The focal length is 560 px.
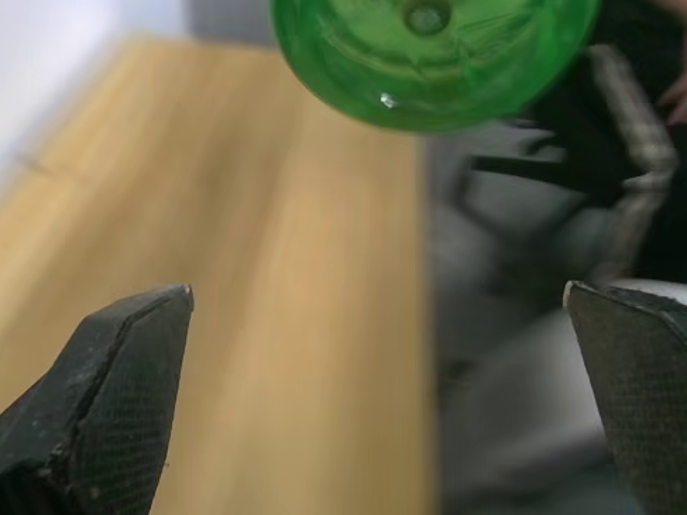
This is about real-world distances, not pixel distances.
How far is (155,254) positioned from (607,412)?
0.296 meters

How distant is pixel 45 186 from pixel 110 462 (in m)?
0.359

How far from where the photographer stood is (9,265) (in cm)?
32.1

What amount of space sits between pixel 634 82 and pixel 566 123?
0.366 ft

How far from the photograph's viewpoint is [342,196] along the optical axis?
399mm

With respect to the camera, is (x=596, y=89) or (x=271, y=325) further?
(x=596, y=89)

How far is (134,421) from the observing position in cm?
7.3

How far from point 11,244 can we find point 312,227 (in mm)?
183

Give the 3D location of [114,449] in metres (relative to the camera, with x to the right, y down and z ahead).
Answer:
(-0.028, 0.023, 0.067)

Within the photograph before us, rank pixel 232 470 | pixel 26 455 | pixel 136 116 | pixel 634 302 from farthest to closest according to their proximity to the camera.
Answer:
1. pixel 136 116
2. pixel 232 470
3. pixel 634 302
4. pixel 26 455

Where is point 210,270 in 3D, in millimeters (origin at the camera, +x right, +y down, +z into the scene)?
(-80, 8, 336)

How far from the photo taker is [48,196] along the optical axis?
36.6 cm

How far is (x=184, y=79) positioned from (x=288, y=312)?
274 mm

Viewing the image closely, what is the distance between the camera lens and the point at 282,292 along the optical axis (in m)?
0.331

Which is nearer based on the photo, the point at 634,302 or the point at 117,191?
the point at 634,302

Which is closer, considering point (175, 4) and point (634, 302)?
point (634, 302)

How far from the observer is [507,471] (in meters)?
0.405

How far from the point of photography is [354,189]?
406 mm

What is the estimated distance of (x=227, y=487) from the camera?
249mm

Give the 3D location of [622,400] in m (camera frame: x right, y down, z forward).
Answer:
(0.043, 0.022, 0.086)

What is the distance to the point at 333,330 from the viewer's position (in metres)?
0.316

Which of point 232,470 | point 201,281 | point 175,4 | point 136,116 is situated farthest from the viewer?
point 175,4

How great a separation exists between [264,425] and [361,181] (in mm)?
204
